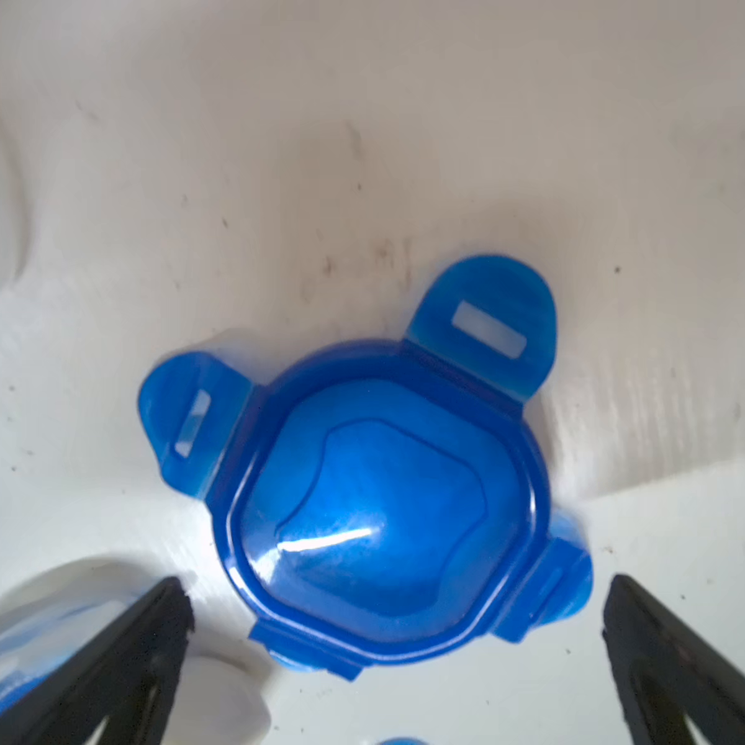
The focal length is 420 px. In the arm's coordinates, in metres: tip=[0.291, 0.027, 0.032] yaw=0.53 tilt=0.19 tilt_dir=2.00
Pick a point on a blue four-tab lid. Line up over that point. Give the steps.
Blue four-tab lid: at (390, 503)
Spot straight below the gripper: (391, 552)
Error right in the image ≈ 0.000 m
Error up in the image ≈ 0.013 m
Image right, in the arm's axes = (cos(yaw), sin(yaw)) = (cos(0.53), sin(0.53)) = (0.863, 0.506)
Image up, in the arm's axes = (-sin(yaw), cos(yaw)) = (-0.506, 0.863)
Move = error right × image right + error up × image up = 0.000 × (0.863, 0.506) + 0.013 × (-0.506, 0.863) = (-0.007, 0.011) m
New position = tip + move = (0.291, 0.027) + (-0.007, 0.011) = (0.284, 0.038) m
Length of the move = √((-0.007)² + 0.011²) = 0.013 m
Already lined up (within 0.02 m)? 0.013 < 0.02, so yes
